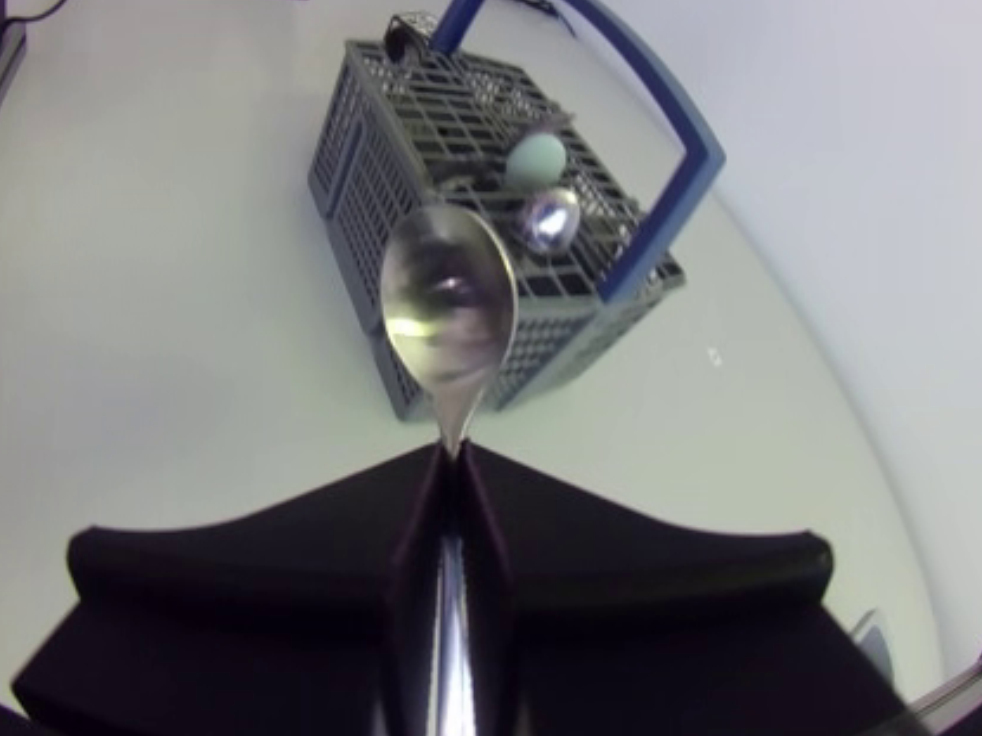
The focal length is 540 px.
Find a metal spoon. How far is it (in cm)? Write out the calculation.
Position in the image: (446, 268)
Endpoints: (407, 215), (490, 383)
Span in the image = sqrt((490 - 407)^2 + (383 - 215)^2) = 187 px
True span: about 3.8 cm
Depth = focal length * true span / span in the image = 540 * 3.8 / 187 = 11.0 cm
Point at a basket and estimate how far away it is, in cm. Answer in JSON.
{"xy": [429, 112], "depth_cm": 28.9}
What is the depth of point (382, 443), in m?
0.291
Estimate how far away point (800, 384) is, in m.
0.527
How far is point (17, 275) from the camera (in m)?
0.244
